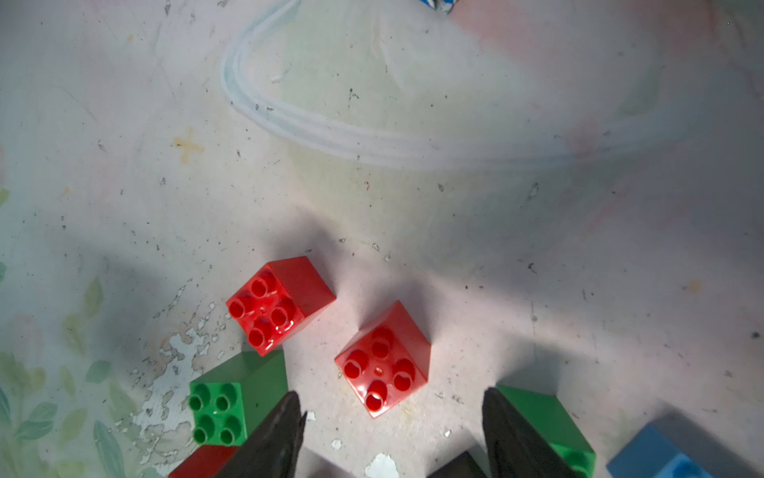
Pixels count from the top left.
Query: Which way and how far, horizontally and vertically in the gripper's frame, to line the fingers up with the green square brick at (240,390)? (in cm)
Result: Left: 7.9 centimeters, down: 4.0 centimeters
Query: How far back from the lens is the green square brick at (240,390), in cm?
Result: Roughly 14.3 centimeters
